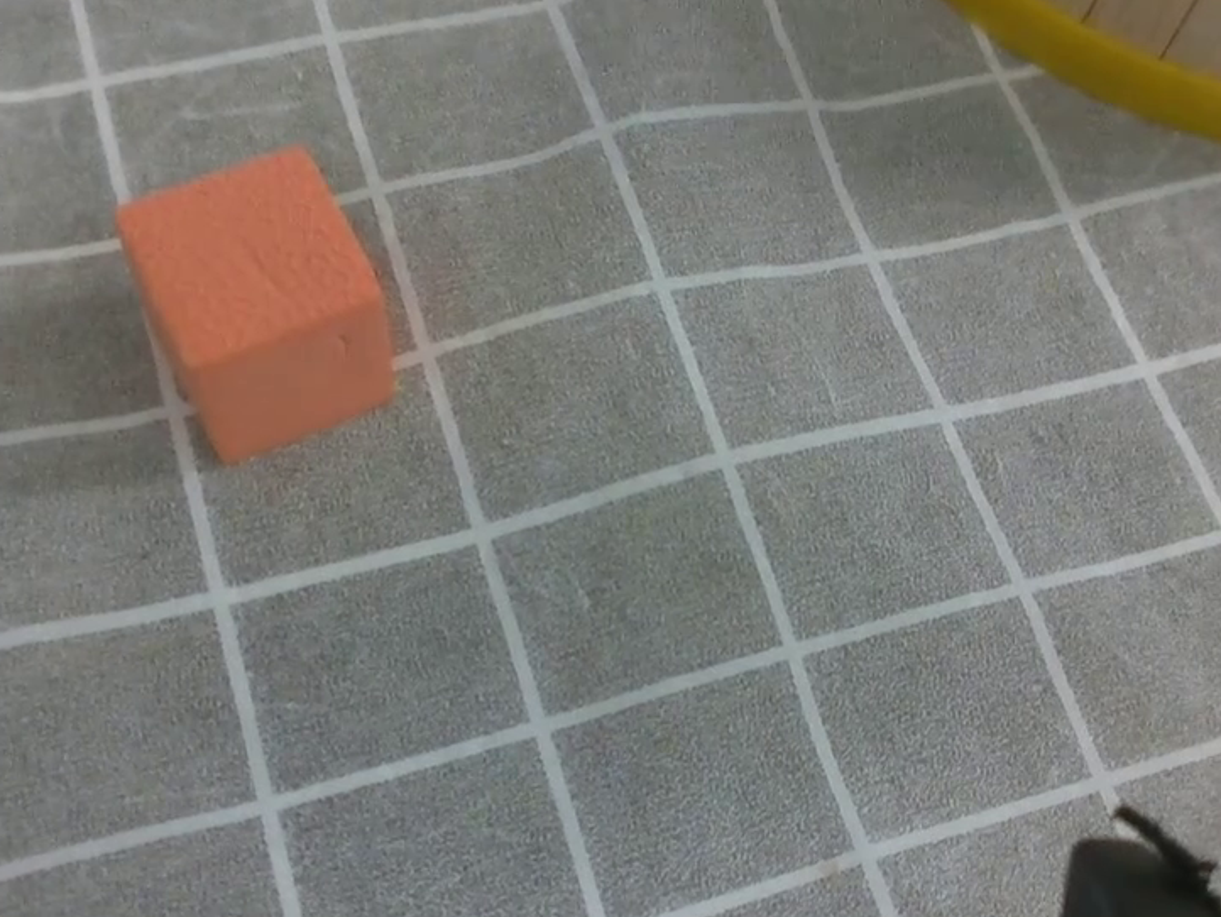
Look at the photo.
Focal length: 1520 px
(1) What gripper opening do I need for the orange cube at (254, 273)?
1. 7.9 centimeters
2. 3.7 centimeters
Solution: 2
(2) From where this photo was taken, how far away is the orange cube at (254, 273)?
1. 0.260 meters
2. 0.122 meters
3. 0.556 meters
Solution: 1
